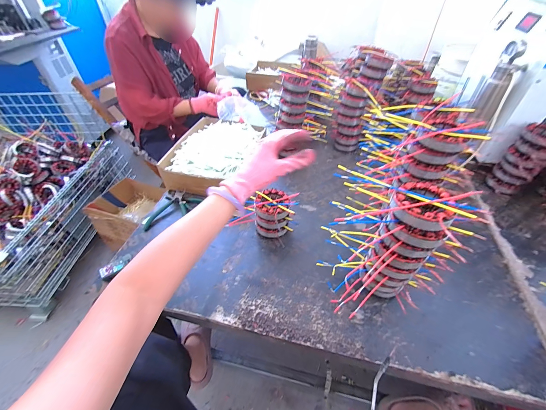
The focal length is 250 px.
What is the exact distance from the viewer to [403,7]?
1.531 metres

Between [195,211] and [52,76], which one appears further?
[52,76]

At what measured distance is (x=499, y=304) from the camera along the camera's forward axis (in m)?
0.504

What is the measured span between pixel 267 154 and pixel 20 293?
1.175 metres

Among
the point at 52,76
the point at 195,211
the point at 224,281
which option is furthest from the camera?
the point at 52,76

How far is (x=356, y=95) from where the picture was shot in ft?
2.655

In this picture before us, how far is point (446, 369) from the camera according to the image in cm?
42.7

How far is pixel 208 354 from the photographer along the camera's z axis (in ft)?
2.531

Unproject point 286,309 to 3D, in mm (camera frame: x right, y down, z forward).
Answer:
(28, 213, 506)

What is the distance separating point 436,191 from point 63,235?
4.457 ft

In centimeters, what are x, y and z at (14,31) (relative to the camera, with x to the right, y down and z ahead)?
(-133.6, -89.3, 127.5)

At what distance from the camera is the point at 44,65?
4.853 feet

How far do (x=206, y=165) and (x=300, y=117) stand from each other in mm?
336

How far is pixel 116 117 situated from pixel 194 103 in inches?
21.87

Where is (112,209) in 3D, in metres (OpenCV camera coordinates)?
(-0.773, 0.022, 1.185)

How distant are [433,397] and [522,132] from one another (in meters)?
0.755

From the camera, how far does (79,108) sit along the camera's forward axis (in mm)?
1203

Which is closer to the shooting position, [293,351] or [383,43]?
[293,351]

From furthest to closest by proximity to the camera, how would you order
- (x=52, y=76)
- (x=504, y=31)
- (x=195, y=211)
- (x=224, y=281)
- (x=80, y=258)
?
(x=52, y=76)
(x=80, y=258)
(x=504, y=31)
(x=224, y=281)
(x=195, y=211)

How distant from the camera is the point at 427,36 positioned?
4.959ft

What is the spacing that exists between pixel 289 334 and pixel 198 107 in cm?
92.9

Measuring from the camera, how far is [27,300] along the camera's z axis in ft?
3.169

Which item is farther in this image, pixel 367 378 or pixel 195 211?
pixel 367 378
